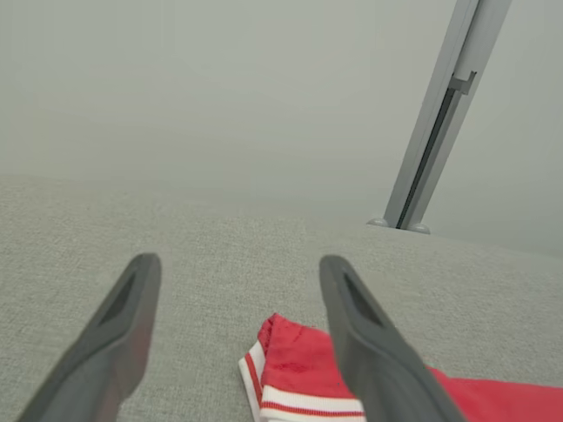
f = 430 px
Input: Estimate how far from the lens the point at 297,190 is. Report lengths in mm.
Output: The point at 297,190 sits about 750 millimetres away.
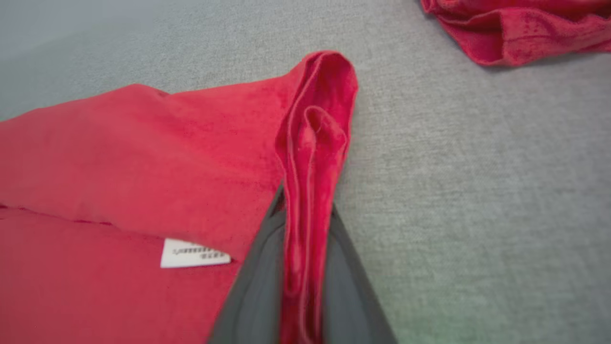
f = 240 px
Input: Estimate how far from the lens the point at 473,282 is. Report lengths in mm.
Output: The point at 473,282 sits about 76 millimetres away.
